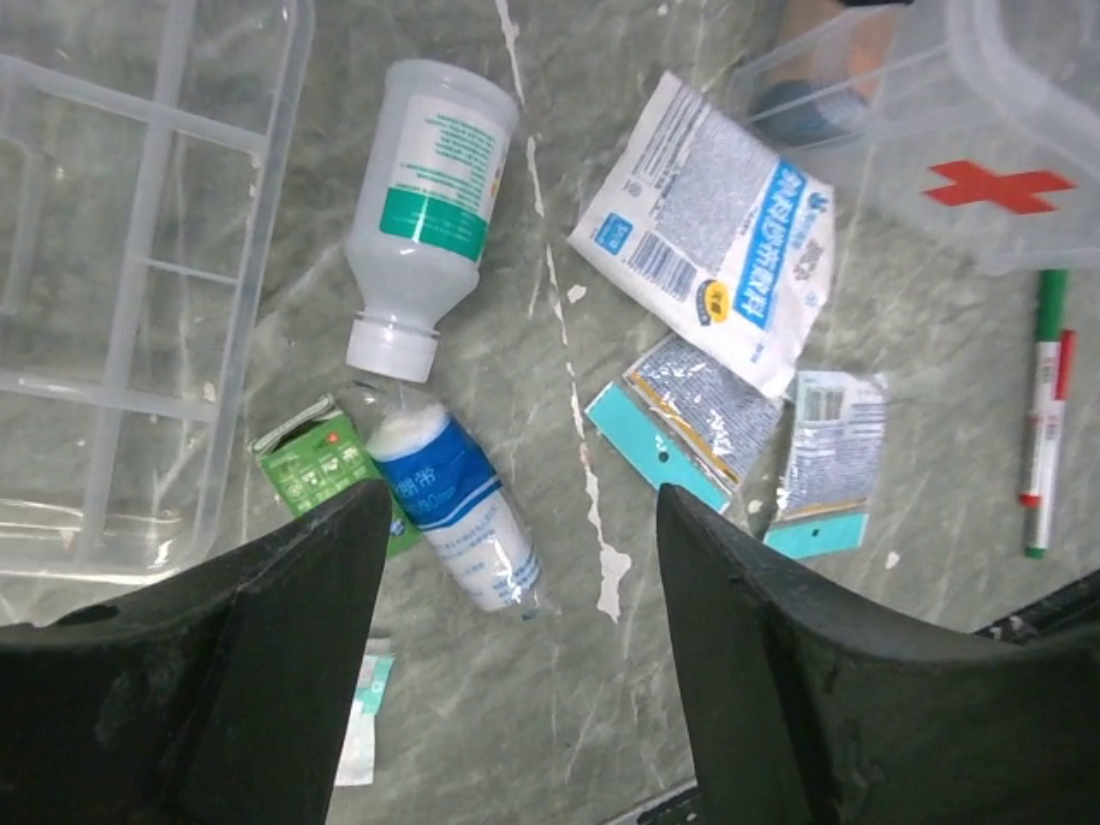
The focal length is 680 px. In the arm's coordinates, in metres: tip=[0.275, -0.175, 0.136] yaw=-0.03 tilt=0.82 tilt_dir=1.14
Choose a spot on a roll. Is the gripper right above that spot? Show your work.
Roll: pixel (456, 525)
Spot straight below the gripper: (450, 436)
Error right in the image ≈ 0.002 m
Error up in the image ≈ -0.033 m
Image right, in the arm's axes = (cos(yaw), sin(yaw)) = (cos(-0.03), sin(-0.03)) = (1.000, -0.030)
Image up, in the arm's axes = (-sin(yaw), cos(yaw)) = (0.030, 1.000)
Move = error right * image right + error up * image up = 0.002 * (1.000, -0.030) + (-0.033) * (0.030, 1.000) = (0.001, -0.033) m
Goal = tip + move = (0.275, -0.175) + (0.001, -0.033) = (0.276, -0.208) m
Length of the move = sqrt(0.001^2 + (-0.033)^2) = 0.033 m
Lined up (within 0.02 m)? 0.033 >= 0.02, so no
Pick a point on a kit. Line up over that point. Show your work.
Kit: pixel (980, 103)
Spot straight below the gripper: (450, 436)
Error right in the image ≈ 0.156 m
Error up in the image ≈ 0.109 m
Image right, in the arm's axes = (cos(yaw), sin(yaw)) = (cos(-0.03), sin(-0.03)) = (1.000, -0.030)
Image up, in the arm's axes = (-sin(yaw), cos(yaw)) = (0.030, 1.000)
Move = error right * image right + error up * image up = 0.156 * (1.000, -0.030) + 0.109 * (0.030, 1.000) = (0.159, 0.104) m
Goal = tip + move = (0.275, -0.175) + (0.159, 0.104) = (0.434, -0.071) m
Length of the move = sqrt(0.159^2 + 0.104^2) = 0.190 m
Lined up to begin with (within 0.02 m)? 0.190 >= 0.02, so no
